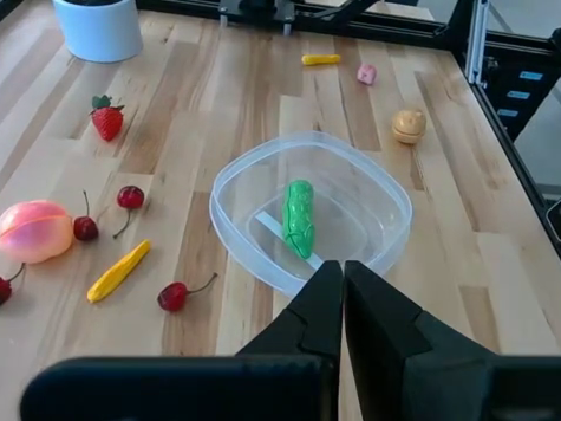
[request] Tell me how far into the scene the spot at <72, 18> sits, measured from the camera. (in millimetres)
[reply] 509mm
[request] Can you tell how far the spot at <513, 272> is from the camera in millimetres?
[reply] 381mm
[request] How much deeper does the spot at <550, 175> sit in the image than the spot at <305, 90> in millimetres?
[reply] 1163mm
